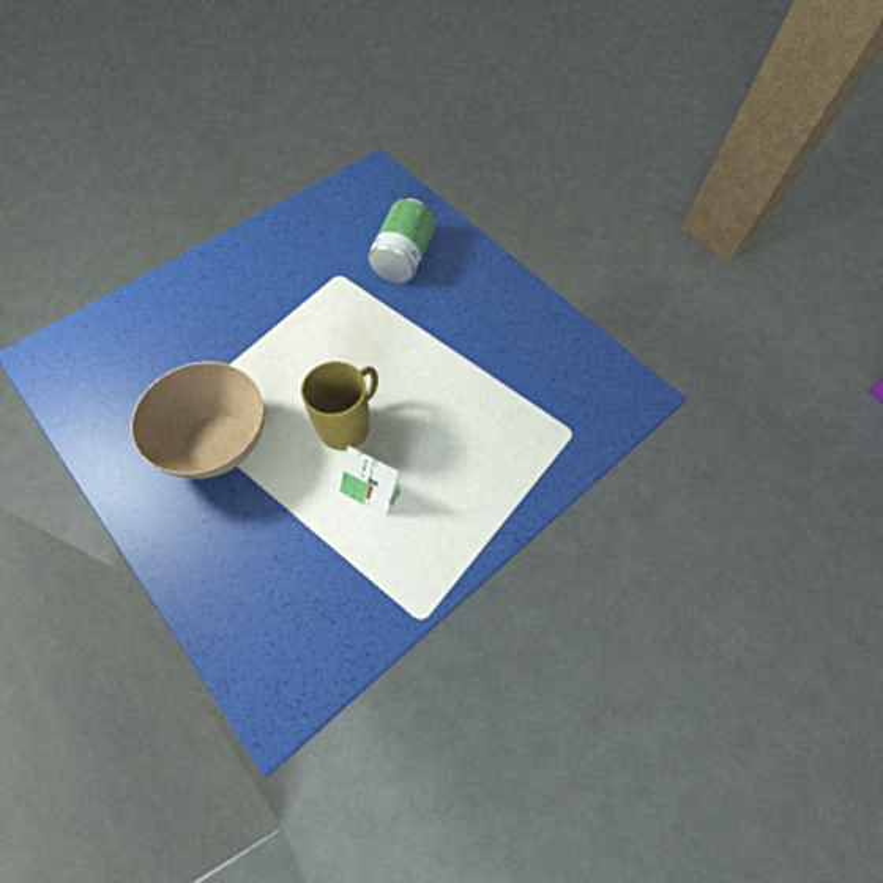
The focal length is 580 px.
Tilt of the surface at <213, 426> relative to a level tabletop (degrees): 1°
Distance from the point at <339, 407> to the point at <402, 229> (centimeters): 28.4 cm
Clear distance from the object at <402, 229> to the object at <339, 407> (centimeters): 19.9 cm
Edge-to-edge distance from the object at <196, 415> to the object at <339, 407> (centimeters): 5.0 cm
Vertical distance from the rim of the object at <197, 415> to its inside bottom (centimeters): 7.1 cm
